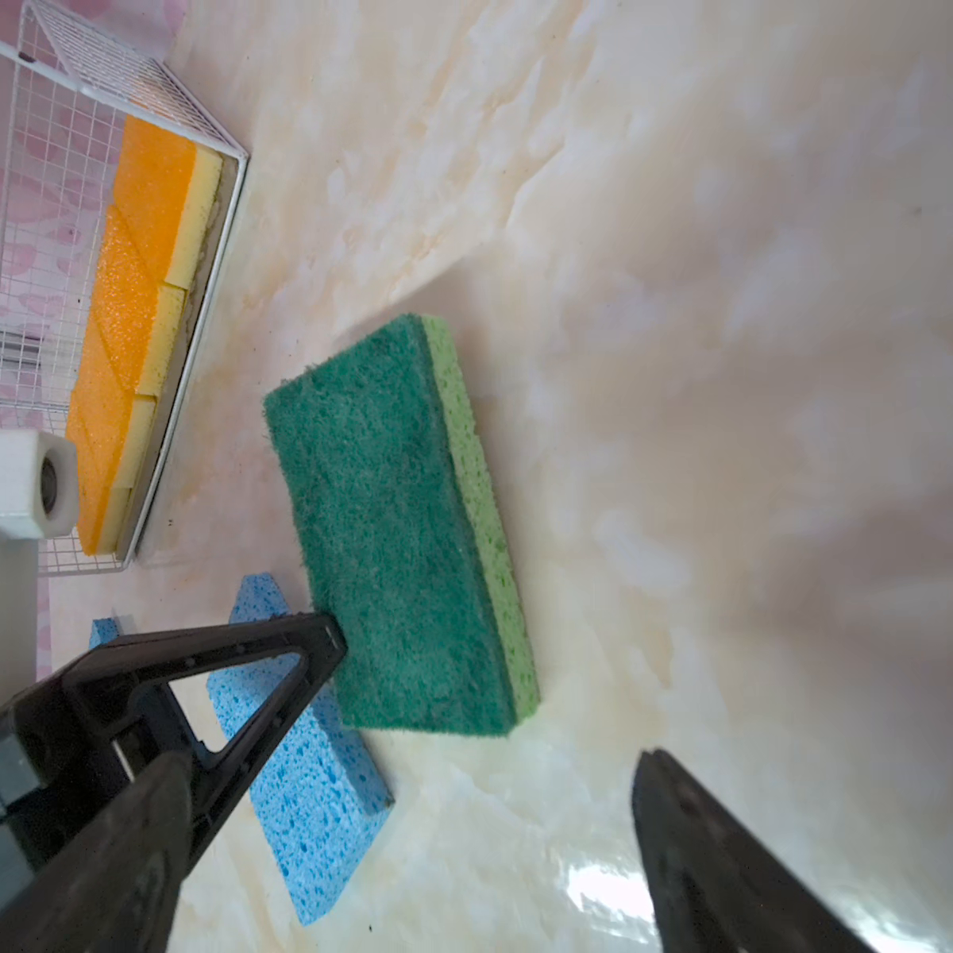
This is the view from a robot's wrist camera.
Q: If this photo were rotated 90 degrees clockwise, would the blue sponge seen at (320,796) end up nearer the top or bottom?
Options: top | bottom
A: top
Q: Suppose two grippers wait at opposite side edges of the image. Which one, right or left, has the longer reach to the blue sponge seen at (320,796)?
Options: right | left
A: right
